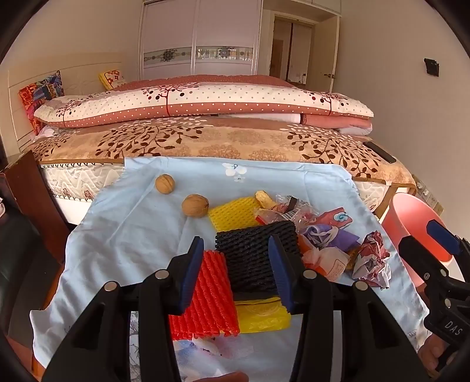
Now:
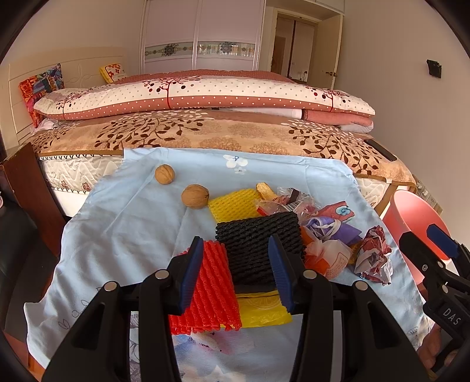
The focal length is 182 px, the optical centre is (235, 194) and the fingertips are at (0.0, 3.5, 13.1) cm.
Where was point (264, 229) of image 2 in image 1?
[262, 238]
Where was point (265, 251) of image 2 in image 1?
[264, 260]
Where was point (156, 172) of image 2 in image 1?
[157, 181]
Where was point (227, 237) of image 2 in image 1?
[227, 246]
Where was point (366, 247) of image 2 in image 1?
[364, 253]
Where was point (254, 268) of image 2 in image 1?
[252, 276]
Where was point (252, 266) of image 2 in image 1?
[251, 275]
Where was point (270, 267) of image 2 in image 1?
[270, 272]
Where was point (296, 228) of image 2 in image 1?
[293, 237]
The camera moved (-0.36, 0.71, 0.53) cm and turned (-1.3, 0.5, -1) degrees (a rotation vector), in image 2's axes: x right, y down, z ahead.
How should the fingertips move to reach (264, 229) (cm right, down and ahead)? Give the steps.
In image 1: (262, 238)
Lens distortion: small
With the camera's turn undone = (262, 238) rotated by (1.3, -0.5, 1) degrees = (260, 234)
Shift in y = 234 − 229 = 5 px, too small to triangulate
Depth by eye ≈ 18.2 cm
Right of the camera = (x − centre x) × depth ÷ focal length = (264 − 235) × 18.2 ÷ 182 = 2.9 cm
Down from the camera = (y − centre y) × depth ÷ focal length = (229 − 194) × 18.2 ÷ 182 = 3.5 cm
Offset = (right, down, depth) − fingertips = (2.9, 3.5, 18.2) − (0.0, 3.5, 13.1) = (2.9, 0.0, 5.1) cm
Between the fingers? no
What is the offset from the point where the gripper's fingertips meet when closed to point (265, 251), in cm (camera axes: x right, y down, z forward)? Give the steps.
In image 1: (264, 260)
Lens distortion: small
With the camera's turn undone = (264, 260) rotated by (1.3, -0.5, 1) degrees = (261, 256)
Shift in y = 256 − 251 = 5 px, too small to triangulate
Depth by eye ≈ 16.6 cm
Right of the camera ≈ 2.9 cm
Down from the camera ≈ 5.6 cm
Offset = (right, down, depth) − fingertips = (2.9, 5.6, 16.6) − (0.0, 3.5, 13.1) = (2.9, 2.1, 3.5) cm
Between the fingers? no
